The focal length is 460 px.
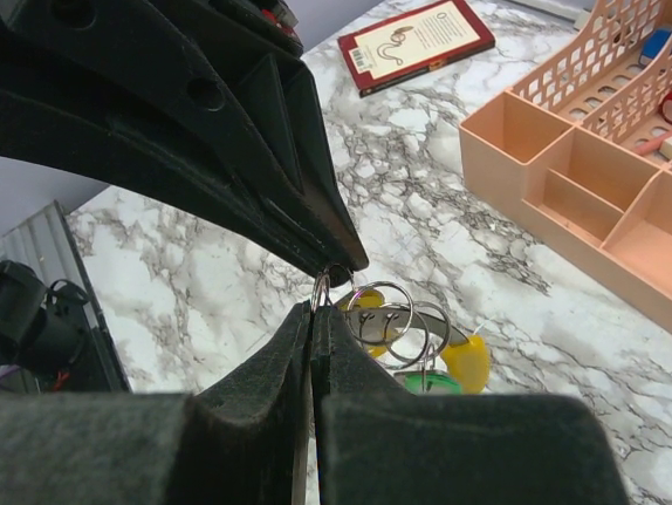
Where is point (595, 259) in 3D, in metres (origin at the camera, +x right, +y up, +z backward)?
(0.223, -0.006, -0.393)

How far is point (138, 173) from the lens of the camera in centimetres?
12.9

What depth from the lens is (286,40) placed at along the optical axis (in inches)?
6.18

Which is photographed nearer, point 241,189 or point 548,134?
point 241,189

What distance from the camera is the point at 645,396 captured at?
0.350 m

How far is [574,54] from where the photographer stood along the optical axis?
1.655 ft

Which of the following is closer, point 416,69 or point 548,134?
point 548,134

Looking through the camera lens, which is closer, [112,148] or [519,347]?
[112,148]

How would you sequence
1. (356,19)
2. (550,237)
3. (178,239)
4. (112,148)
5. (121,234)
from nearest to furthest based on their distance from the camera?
(112,148) < (550,237) < (178,239) < (121,234) < (356,19)

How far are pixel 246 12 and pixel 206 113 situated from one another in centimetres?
3.9

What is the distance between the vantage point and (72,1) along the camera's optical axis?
0.093m

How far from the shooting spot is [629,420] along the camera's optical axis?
1.130ft

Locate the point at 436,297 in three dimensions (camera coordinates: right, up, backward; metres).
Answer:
(0.097, -0.043, -0.447)

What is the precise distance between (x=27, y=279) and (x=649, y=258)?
1.882ft

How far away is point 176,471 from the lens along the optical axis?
0.100 ft

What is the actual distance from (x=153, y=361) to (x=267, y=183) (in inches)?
16.66

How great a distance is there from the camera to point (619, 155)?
378 mm

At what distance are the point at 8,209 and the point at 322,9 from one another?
588mm

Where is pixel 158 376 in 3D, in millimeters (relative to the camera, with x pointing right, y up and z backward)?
(-188, -131, -485)

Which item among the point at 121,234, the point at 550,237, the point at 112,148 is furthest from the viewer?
the point at 121,234

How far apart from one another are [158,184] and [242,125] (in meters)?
0.030

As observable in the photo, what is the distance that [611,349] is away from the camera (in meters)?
0.375
